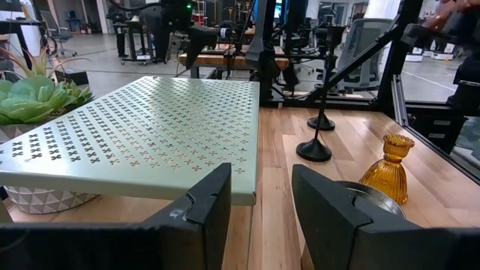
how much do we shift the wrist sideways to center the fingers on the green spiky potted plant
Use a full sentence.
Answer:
The sideways correction needed to align the end effector with the green spiky potted plant is 25.4 centimeters to the left.
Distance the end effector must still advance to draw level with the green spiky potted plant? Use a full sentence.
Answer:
The along-axis distance from the fingertips to the green spiky potted plant works out to 18.4 centimeters.
